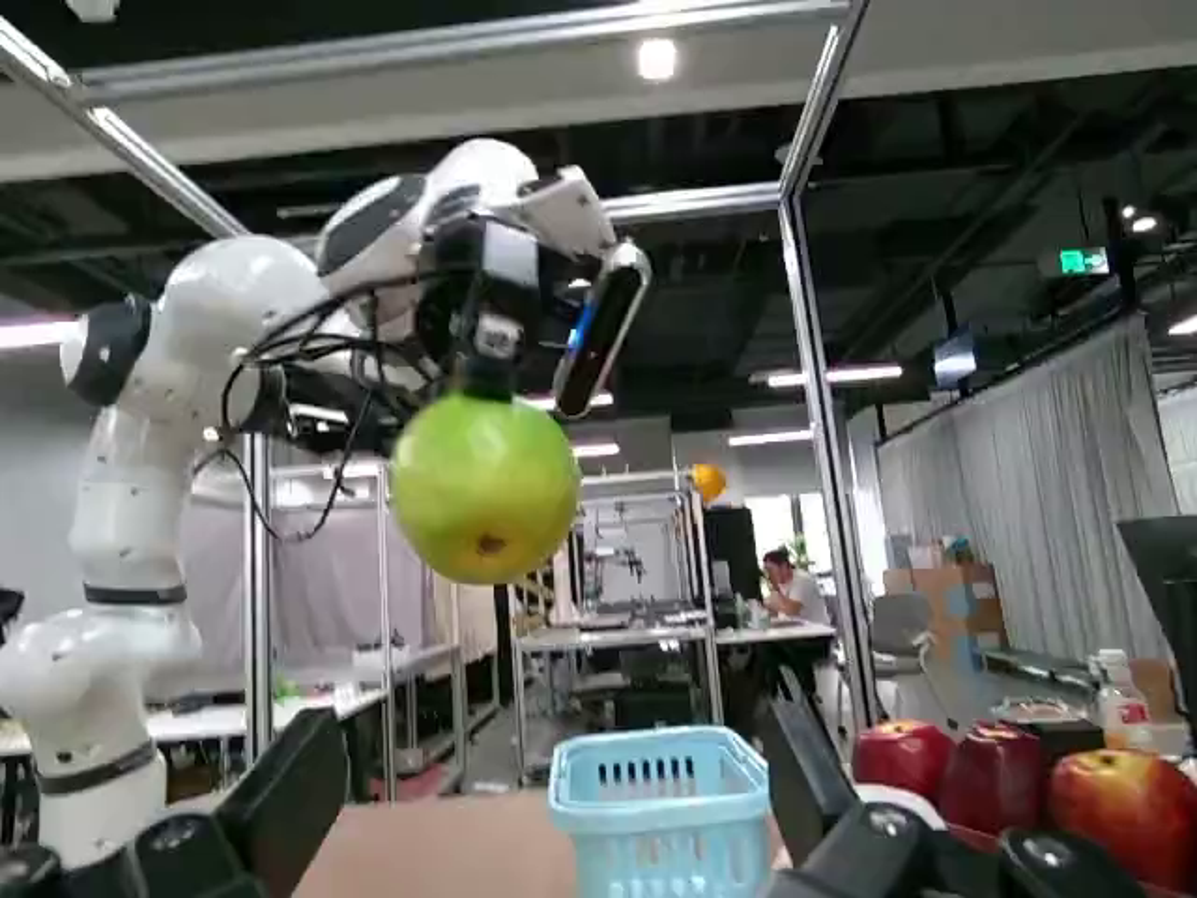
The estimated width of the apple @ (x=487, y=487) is 3.5in.
